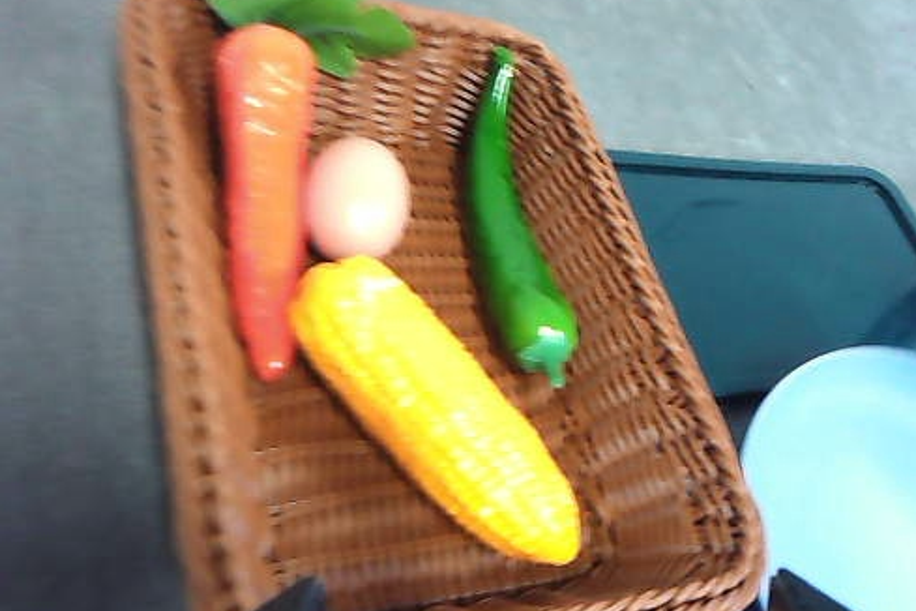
Placing a thin print of this photo face down on a lightbox and looking down through the paper, which side would the carrot appear on: left or right?
Answer:
Right
Picture this frame reflected across its horizontal center line. On which side of the egg near (358, 197), left or right, does the green pepper near (508, 252) land?
Answer:
Right
Working up from the photo's lower edge, would the egg near (358, 197) be met sooner than the corn?
Answer:
No
